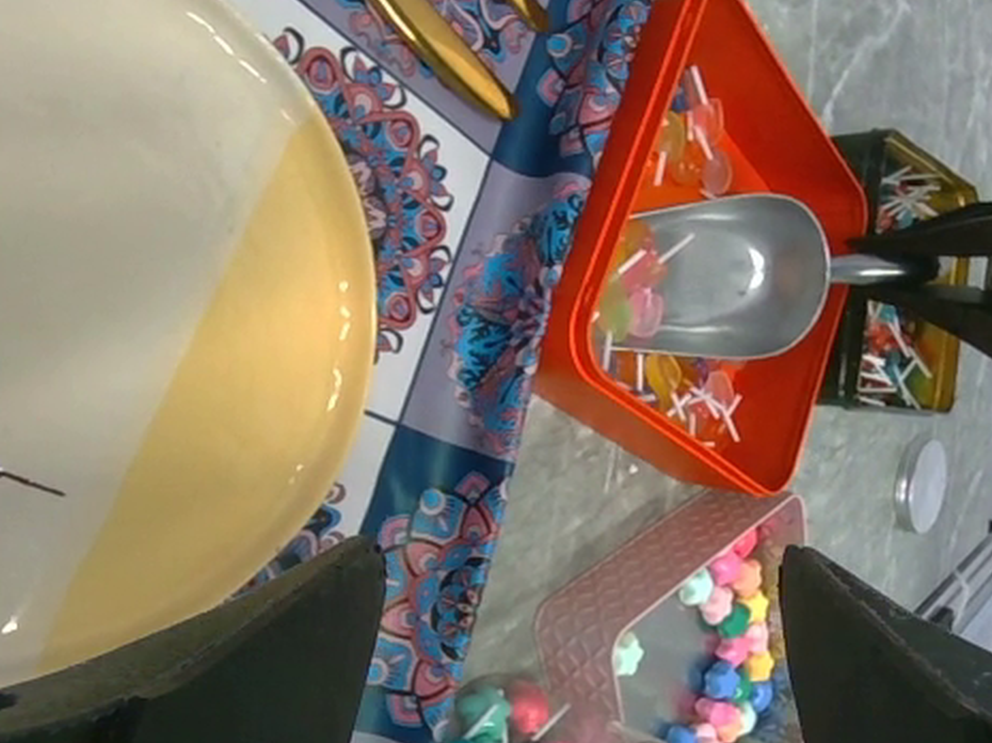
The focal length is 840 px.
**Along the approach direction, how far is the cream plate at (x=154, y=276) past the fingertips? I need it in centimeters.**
11.4 cm.

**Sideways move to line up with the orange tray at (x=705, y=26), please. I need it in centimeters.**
Right by 4.4 cm.

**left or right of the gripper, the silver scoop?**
Right.

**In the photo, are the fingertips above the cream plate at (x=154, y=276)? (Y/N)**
N.

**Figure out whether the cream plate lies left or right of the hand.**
Left.

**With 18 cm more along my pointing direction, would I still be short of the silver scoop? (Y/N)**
Y.

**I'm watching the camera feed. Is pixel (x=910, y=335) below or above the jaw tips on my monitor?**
Above.

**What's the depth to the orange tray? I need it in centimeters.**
37.9 cm.

